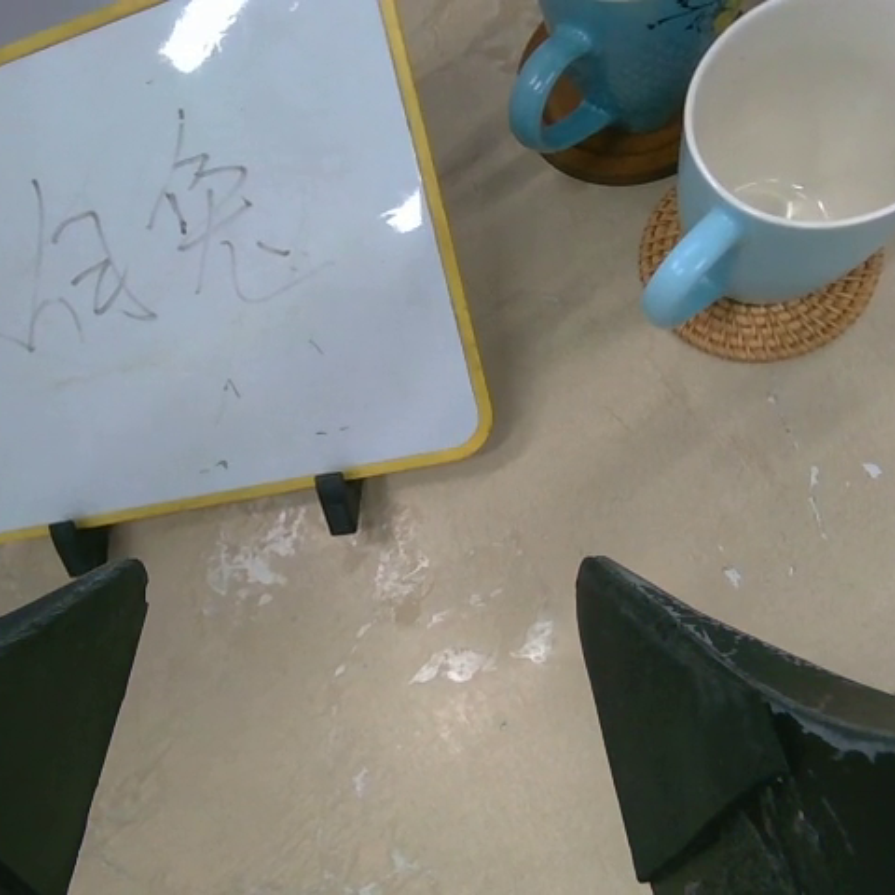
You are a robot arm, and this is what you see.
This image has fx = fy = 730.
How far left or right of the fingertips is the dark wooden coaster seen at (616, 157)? Probably 11.3 cm right.
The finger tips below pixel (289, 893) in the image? No.
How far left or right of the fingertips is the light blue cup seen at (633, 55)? Probably 10.0 cm right.
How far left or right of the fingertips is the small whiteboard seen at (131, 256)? Probably 10.8 cm left.
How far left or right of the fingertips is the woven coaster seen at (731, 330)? Probably 15.8 cm right.
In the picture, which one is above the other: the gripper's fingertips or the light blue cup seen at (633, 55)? In the picture, the light blue cup seen at (633, 55) is above the gripper's fingertips.
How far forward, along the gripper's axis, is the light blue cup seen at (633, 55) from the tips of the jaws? About 21.8 cm along the axis.
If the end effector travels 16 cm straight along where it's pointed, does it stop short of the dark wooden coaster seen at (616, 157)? Yes.
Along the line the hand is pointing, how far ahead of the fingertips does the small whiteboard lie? 19.6 cm along the approach axis.
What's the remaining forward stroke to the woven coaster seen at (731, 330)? 17.5 cm along the approach axis.
